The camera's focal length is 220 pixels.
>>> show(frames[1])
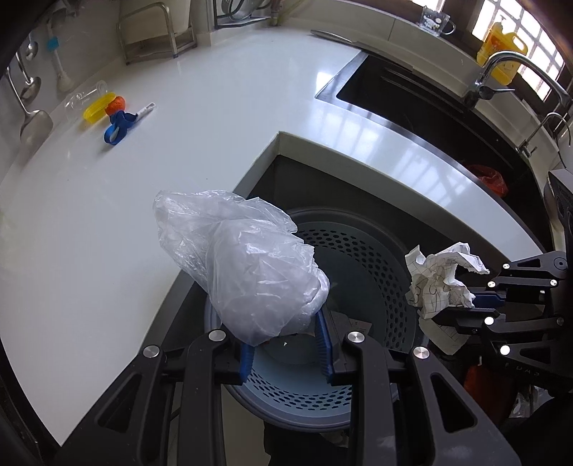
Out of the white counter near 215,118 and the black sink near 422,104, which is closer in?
white counter
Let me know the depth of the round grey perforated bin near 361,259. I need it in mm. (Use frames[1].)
321
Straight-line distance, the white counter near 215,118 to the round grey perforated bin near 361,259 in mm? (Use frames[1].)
281
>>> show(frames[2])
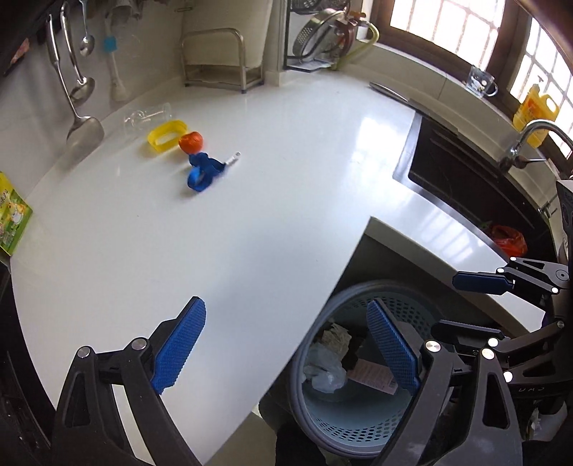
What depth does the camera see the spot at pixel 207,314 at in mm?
189
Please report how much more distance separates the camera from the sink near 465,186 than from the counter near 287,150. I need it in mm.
197
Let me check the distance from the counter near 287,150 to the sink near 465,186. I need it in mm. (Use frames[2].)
605
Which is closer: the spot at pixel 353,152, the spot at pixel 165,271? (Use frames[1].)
spot at pixel 165,271
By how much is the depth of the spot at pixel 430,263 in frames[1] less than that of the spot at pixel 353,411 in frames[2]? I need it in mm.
199
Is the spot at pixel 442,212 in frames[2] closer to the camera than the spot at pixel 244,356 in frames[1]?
No
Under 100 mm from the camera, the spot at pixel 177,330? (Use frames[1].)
No
